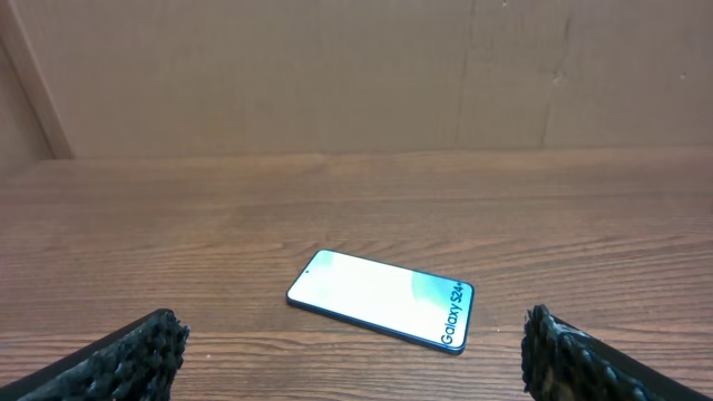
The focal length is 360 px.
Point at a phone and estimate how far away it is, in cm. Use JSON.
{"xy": [409, 304], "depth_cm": 31.1}
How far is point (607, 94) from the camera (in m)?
0.577
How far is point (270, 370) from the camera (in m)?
0.270
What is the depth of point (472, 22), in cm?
52.7
